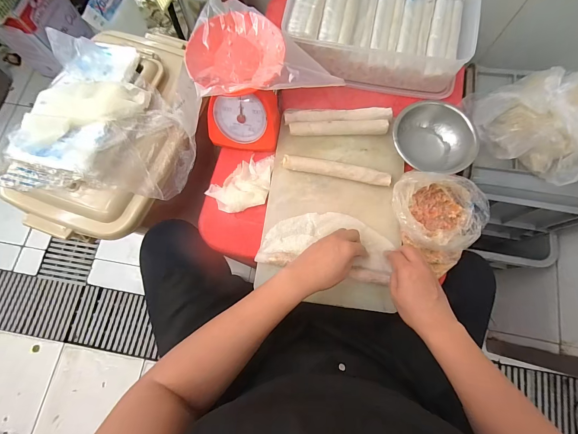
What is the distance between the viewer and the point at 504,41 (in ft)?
2.552

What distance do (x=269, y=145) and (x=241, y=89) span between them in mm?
144

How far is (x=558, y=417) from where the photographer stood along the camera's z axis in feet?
3.184

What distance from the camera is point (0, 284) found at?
3.846ft

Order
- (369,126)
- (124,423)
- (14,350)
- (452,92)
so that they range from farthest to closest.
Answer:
1. (14,350)
2. (452,92)
3. (369,126)
4. (124,423)

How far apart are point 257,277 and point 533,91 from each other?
2.115 ft

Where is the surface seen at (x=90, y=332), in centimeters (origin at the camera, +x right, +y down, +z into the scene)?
(-73.8, 43.2, 107.5)

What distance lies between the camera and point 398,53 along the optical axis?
585mm

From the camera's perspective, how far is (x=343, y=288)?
50.3 cm

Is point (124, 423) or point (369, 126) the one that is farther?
point (369, 126)

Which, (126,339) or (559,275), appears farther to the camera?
(126,339)

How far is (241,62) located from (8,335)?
4.487 feet

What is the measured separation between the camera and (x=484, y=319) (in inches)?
21.47

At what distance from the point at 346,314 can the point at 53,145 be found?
60.5 cm

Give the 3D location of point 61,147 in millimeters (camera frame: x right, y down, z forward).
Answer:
(-402, -122, 512)

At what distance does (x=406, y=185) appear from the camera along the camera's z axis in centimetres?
50.5

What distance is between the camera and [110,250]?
118.7 cm

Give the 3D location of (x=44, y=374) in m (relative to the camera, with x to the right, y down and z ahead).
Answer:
(-0.883, 0.571, 1.045)

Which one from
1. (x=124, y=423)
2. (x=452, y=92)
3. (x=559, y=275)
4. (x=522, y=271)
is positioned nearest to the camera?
(x=124, y=423)

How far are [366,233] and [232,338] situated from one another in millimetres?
310

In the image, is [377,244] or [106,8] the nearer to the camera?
[377,244]

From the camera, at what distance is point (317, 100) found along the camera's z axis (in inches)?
25.39

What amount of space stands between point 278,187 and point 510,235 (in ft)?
2.480
